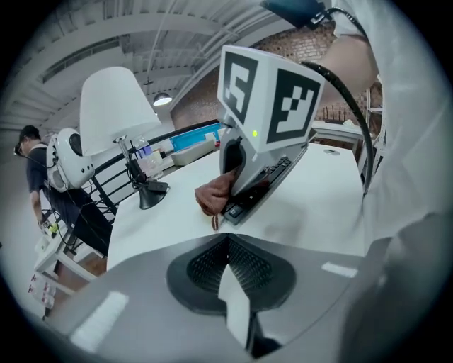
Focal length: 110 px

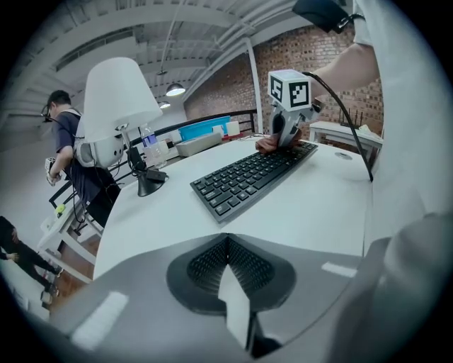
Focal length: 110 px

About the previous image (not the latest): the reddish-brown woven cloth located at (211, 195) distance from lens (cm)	16.7
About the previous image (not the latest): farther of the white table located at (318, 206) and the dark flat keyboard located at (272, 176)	dark flat keyboard
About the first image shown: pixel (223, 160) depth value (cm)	18.8
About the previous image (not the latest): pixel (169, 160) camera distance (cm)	58.9
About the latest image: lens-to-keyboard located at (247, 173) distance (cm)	22.7
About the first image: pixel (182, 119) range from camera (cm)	442.8
